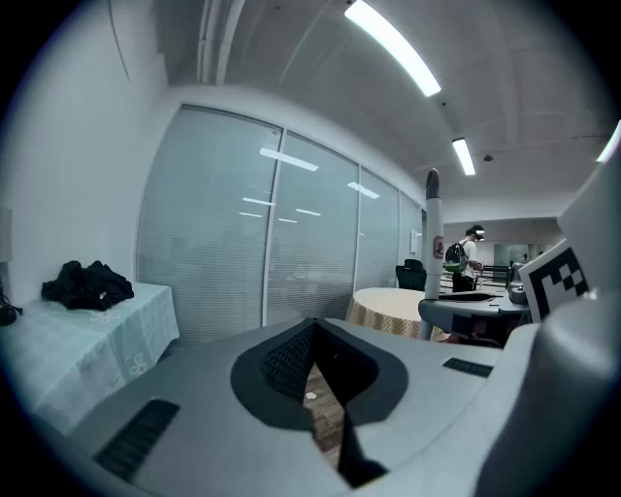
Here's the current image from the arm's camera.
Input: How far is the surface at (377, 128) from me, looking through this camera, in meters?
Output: roughly 2.069 m
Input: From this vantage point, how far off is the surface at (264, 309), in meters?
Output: roughly 1.231 m
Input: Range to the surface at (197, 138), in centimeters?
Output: roughly 90.5 cm
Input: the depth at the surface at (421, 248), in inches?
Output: roughly 119.7 in
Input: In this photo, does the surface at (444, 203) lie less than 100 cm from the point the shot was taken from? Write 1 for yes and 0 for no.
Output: 0
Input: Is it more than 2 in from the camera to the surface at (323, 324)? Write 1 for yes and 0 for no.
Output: 1
